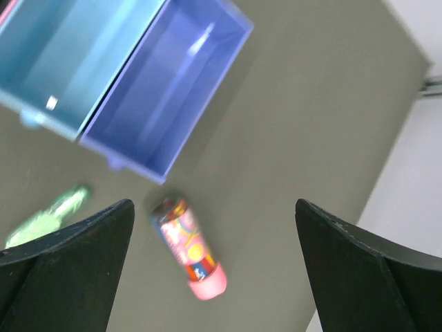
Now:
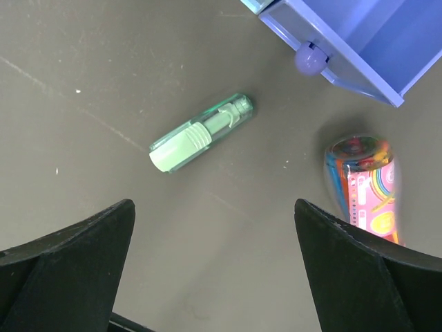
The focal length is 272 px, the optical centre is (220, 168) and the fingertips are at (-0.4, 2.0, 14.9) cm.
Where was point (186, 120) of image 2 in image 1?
[38, 209]
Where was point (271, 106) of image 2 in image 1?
[105, 191]
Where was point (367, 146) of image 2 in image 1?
[172, 204]
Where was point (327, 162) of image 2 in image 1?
[150, 221]
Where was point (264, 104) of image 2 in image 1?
[99, 190]
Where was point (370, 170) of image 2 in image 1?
[173, 219]
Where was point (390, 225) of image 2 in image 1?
[200, 252]
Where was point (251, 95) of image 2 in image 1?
[88, 184]
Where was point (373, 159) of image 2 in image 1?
[174, 212]
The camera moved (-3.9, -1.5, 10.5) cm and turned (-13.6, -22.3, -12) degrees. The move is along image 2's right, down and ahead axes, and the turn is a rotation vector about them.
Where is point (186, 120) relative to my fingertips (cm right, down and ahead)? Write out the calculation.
Same point in image 1: (38, 209)
Lens distortion: too large to triangulate
Estimated depth ≈ 20.7 cm
Right of the camera = (x − centre x) × depth ÷ focal length = (186 − 220) × 20.7 ÷ 272 = -2.6 cm
Down from the camera = (y − centre y) × depth ÷ focal length = (120 − 168) × 20.7 ÷ 272 = -3.7 cm
Offset = (right, down, depth) − fingertips = (-2.6, -3.7, 20.7) − (-0.4, 2.0, 14.9) = (-2.2, -5.7, 5.8) cm
Would closing now pinch that exact spot? no
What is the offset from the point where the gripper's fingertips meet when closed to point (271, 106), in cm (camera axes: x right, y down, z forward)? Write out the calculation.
Same point in image 1: (105, 191)
Lens distortion: small
Without the rotation = (105, 191) rotated by (13.6, 22.3, 12) degrees = (220, 114)
Disparity in x = 220 − 271 = -51 px
Pixels from centre = 220 − 220 = 0 px
Depth = (focal length × move right − pixels from centre × move ahead) ÷ disparity = (272 × (-3.9) − 0 × 10.5) ÷ (-51) = (-1060.8 − 0) ÷ (-51) = -1060.8 ÷ (-51) = 20.8 cm
Right of the camera = (x − centre x) × depth ÷ focal length = (271 − 220) × 20.8 ÷ 272 = 3.9 cm
Down from the camera = (y − centre y) × depth ÷ focal length = (106 − 168) × 20.8 ÷ 272 = -4.7 cm
Offset = (right, down, depth) − fingertips = (3.9, -4.7, 20.8) − (-0.4, 2.0, 14.9) = (4.3, -6.7, 5.9) cm
Would closing now pinch that exact spot? no
